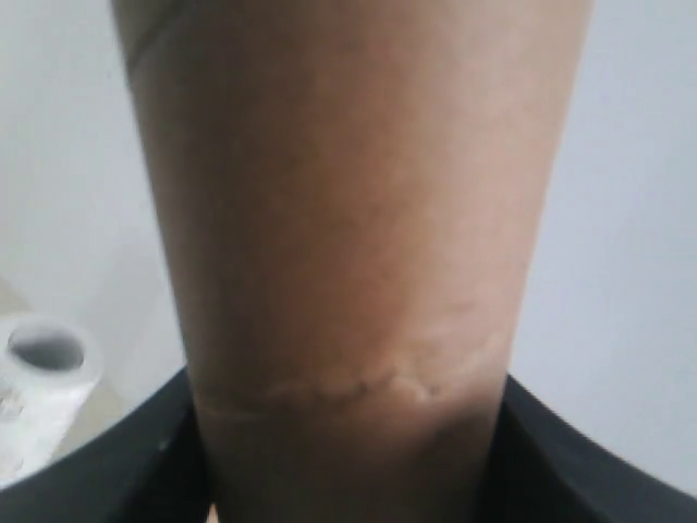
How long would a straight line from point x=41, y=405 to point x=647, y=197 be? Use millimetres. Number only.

452

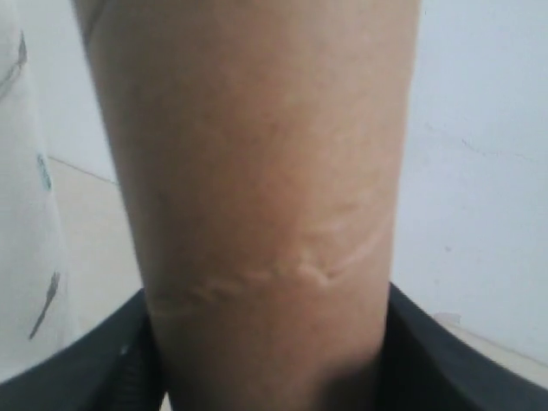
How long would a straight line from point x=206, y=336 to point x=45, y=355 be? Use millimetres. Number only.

157

